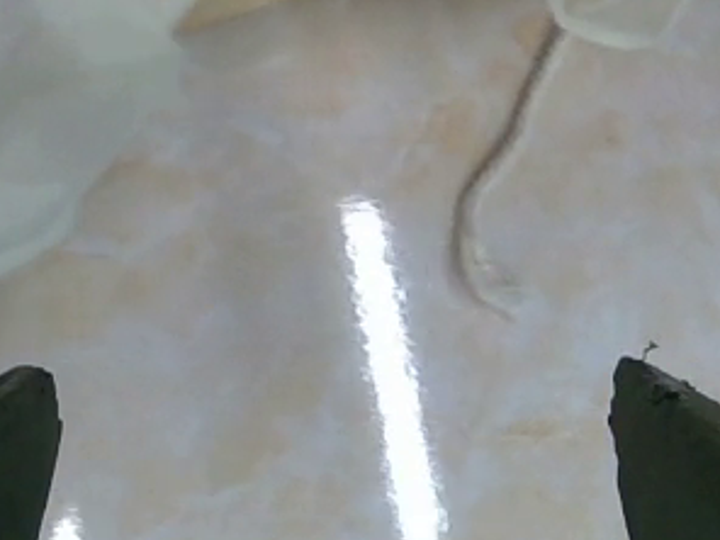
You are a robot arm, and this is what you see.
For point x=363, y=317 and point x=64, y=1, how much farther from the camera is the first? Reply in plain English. With point x=64, y=1 set to zero depth, point x=363, y=317 sits at 0.151 m.
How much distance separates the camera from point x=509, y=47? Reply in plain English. The camera's distance to point x=509, y=47 comes out to 0.348 m.
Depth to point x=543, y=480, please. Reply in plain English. In camera coordinates, point x=543, y=480 has a depth of 0.348 m.
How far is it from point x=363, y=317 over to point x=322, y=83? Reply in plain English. The vector from point x=363, y=317 to point x=322, y=83 has a length of 0.081 m.
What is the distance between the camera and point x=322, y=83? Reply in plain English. Measured from the camera, point x=322, y=83 is 0.323 m away.
